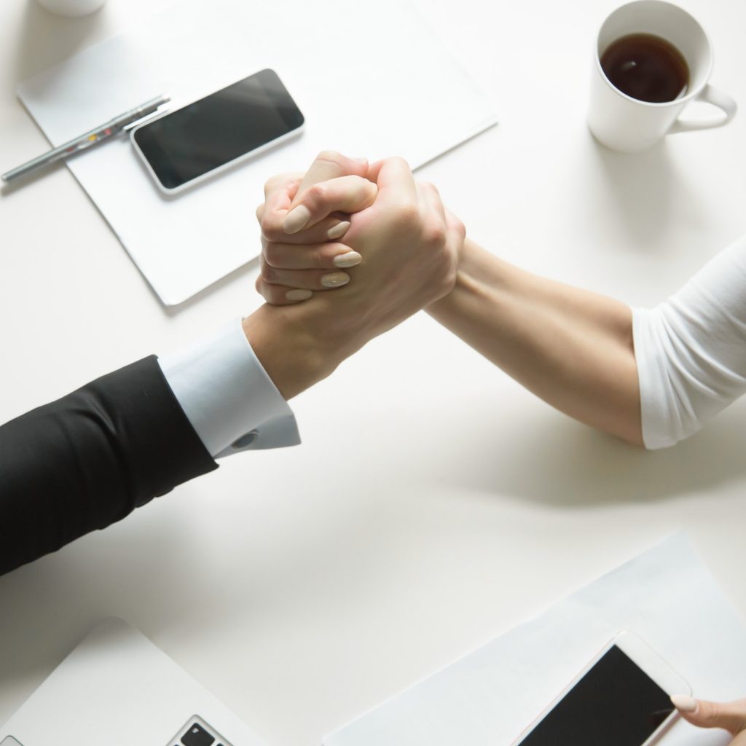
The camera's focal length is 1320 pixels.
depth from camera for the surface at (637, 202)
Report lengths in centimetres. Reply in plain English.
The photo places the surface at (637, 202) at a depth of 102.2 cm.

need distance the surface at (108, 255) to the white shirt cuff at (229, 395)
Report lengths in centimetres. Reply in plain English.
A string stretched from the surface at (108, 255) to the white shirt cuff at (229, 395) would measure 17.7 cm.

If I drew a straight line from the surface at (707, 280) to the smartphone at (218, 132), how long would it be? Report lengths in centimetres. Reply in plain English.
In the real scene, the surface at (707, 280) and the smartphone at (218, 132) are separated by 37.6 cm, point to point.

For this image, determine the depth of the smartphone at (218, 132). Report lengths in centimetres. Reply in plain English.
Along the camera's viewing axis, the smartphone at (218, 132) is 99.0 cm out.

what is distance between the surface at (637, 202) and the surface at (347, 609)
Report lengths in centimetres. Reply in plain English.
From the surface at (637, 202) to the surface at (347, 609) it is 38.6 cm.

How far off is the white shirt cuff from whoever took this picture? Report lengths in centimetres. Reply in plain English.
Looking through the camera, the white shirt cuff is about 87.2 cm away.

